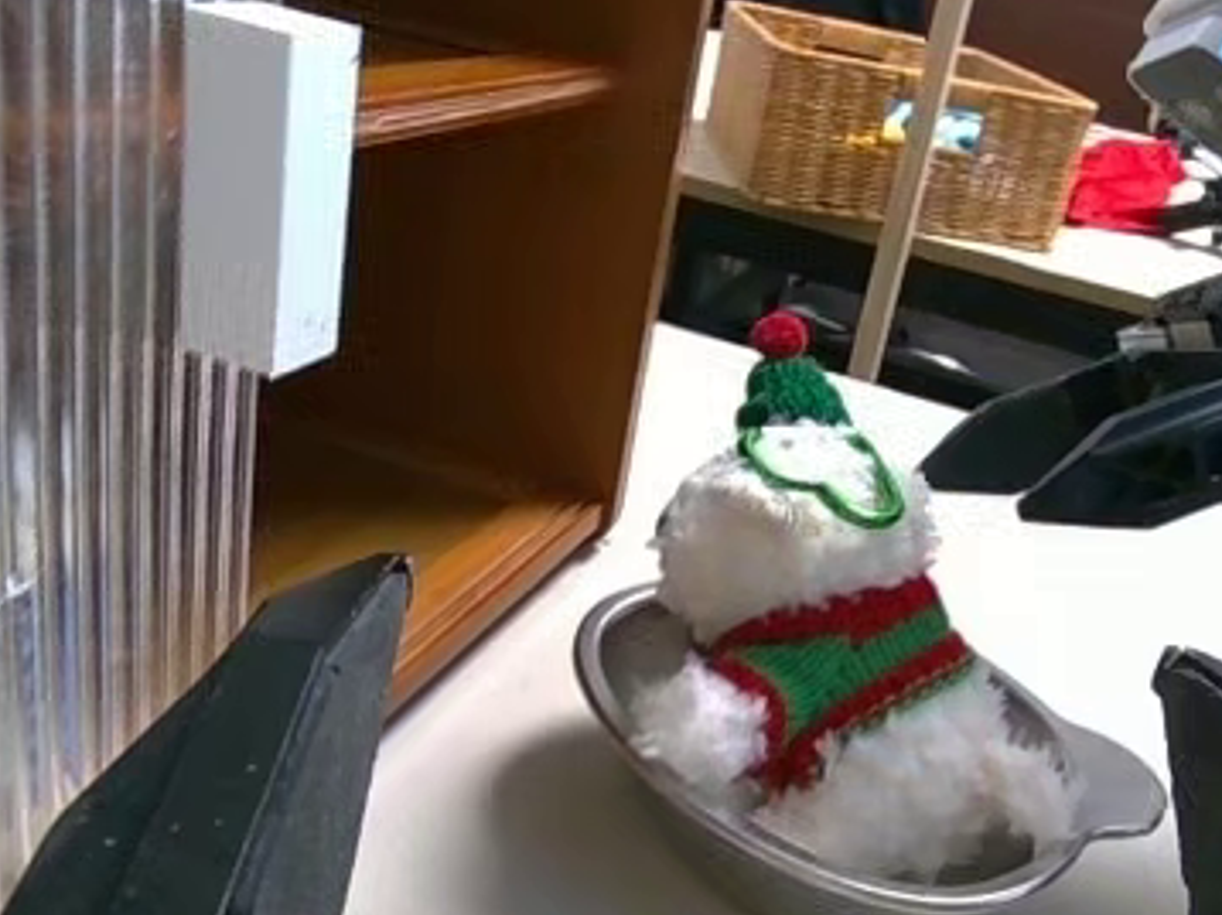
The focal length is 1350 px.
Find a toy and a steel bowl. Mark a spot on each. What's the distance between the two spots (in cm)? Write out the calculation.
Toy: at (831, 708), depth ≈ 32.5 cm
Steel bowl: at (633, 646), depth ≈ 36.1 cm
Gap across the image ≈ 5.1 cm
Depth gap = 36.1 − 32.5 = 3.6 cm
Distance = √(gap across the image² + depth gap²) = √(5.1² + 3.6²) = 6.2 cm
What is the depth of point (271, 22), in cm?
18.8
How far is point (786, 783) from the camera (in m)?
0.327
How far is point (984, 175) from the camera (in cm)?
102.6
